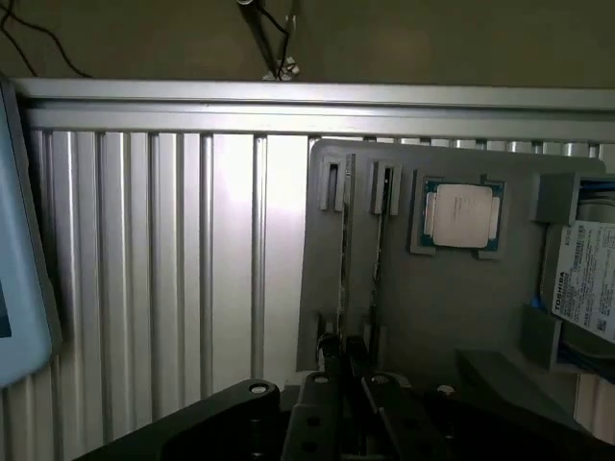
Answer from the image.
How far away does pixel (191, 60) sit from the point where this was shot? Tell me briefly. Pixel (191, 60) has a depth from the camera of 1.103 meters.
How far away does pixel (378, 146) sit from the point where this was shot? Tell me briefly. Pixel (378, 146) has a depth from the camera of 0.265 meters.
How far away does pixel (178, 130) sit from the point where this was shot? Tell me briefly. Pixel (178, 130) has a depth from the camera of 0.273 meters.
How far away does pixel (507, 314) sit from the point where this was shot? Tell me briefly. Pixel (507, 314) has a depth from the camera of 0.272 meters.
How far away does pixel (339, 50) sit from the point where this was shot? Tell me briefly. Pixel (339, 50) has a depth from the camera of 1.085 meters.
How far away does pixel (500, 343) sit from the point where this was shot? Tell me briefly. Pixel (500, 343) has a depth from the camera of 0.274 meters.
